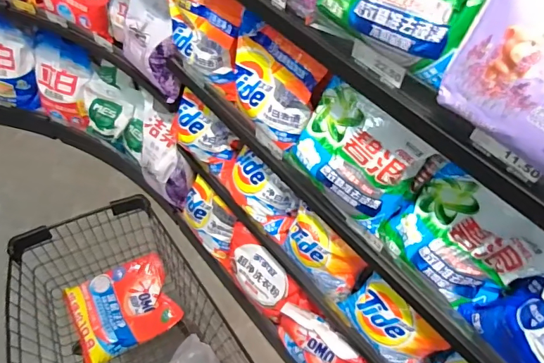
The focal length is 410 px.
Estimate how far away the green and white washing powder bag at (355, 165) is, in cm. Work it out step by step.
Edge pixels: (308, 121), (413, 199)
True span ≈ 23.7 cm
Span in the image = sqrt((413 - 308)^2 + (199 - 121)^2) = 131 px
Depth = focal length * true span / span in the image = 410 * 23.7 / 131 = 74.2 cm
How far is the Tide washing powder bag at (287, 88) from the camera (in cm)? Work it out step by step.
Edge pixels: (244, 10), (286, 149)
True span ≈ 30.3 cm
Span in the image = sqrt((286 - 244)^2 + (149 - 10)^2) = 145 px
Depth = focal length * true span / span in the image = 410 * 30.3 / 145 = 85.7 cm
